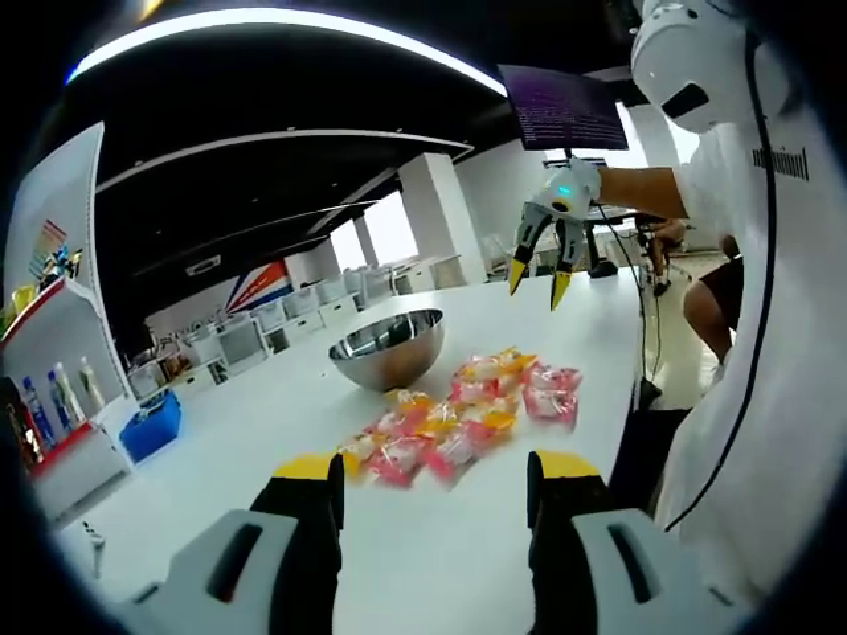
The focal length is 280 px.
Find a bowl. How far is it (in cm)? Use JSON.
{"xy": [395, 349], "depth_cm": 36.1}
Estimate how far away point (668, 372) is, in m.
1.208
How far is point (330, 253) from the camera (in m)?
5.896
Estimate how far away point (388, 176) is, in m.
4.701
